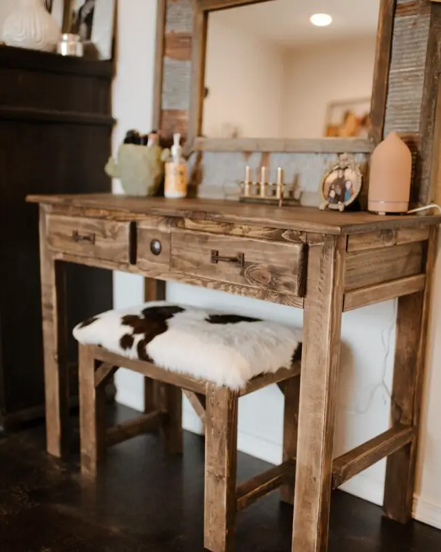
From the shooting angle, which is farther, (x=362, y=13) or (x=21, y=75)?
(x=21, y=75)

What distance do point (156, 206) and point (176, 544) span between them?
0.86 m

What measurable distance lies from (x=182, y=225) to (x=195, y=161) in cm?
56

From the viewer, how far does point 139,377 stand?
2.42 metres

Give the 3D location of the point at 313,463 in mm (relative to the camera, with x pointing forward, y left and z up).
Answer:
(1354, -203, -410)

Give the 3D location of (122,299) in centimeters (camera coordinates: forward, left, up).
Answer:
(243, 38, -9)

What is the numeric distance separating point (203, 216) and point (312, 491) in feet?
2.18

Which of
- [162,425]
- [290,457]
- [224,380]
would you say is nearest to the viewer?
[224,380]

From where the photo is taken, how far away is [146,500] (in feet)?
5.80

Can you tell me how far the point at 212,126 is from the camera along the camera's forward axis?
1.97 metres

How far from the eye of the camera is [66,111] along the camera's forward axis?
2.19m

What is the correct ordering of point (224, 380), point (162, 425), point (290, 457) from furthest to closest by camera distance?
point (162, 425), point (290, 457), point (224, 380)

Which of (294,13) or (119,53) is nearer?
(294,13)

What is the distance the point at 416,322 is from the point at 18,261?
133 cm

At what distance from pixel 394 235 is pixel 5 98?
1.35 m

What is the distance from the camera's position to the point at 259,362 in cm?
148

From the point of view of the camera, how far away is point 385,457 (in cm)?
161

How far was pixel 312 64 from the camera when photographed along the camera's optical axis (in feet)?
5.66

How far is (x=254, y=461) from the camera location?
6.64ft

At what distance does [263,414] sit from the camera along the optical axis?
6.68 ft

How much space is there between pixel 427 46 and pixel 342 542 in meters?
1.26

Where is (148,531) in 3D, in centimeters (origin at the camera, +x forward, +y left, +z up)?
(161, 19, -67)

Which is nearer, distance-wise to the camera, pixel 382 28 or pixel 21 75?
pixel 382 28
